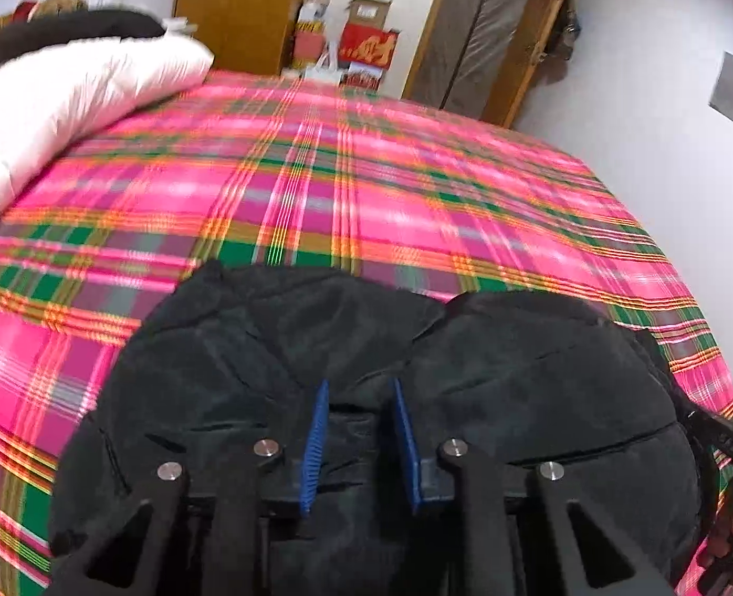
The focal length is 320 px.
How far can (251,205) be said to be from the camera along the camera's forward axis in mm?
339

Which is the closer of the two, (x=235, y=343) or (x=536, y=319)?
(x=235, y=343)

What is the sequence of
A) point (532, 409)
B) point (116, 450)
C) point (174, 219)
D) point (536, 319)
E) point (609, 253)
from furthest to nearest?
point (609, 253) > point (174, 219) > point (536, 319) > point (532, 409) > point (116, 450)

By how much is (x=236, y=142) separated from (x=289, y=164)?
0.119 meters

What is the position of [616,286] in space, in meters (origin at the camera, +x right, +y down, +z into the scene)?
(0.444, -0.021, 0.445)

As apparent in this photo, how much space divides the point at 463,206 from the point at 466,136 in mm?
459

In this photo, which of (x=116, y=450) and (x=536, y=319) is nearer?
(x=116, y=450)

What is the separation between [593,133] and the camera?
140.0 cm

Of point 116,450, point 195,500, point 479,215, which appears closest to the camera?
point 195,500

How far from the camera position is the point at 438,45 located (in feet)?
6.826

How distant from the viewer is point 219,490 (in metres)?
0.059

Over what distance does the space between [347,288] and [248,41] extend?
2185 mm

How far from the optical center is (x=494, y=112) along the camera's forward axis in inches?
85.56

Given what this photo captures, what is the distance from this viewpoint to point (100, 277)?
0.729 feet

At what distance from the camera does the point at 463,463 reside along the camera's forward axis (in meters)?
0.072

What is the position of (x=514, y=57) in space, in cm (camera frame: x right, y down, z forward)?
(117.7, -188.9, 181.1)

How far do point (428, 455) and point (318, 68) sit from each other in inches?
92.99

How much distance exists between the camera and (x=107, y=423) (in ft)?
0.318

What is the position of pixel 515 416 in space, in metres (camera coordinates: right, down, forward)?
(0.071, 0.055, 0.134)

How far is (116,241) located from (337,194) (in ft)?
0.884

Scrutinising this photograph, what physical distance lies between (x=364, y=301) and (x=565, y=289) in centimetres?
35.6

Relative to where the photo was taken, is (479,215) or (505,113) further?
(505,113)

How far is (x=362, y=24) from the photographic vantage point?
171.2cm
